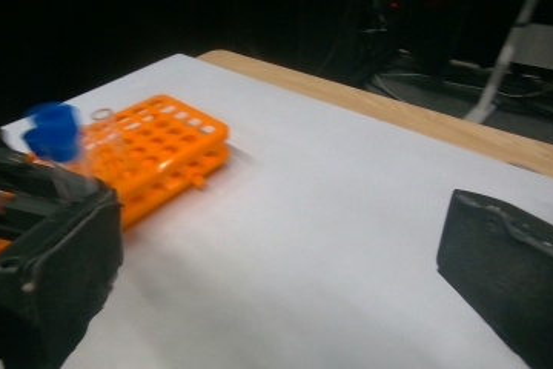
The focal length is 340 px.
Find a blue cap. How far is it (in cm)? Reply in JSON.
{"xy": [52, 139], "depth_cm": 12.5}
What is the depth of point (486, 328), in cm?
21.9
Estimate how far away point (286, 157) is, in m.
0.369
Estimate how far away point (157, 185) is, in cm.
31.4
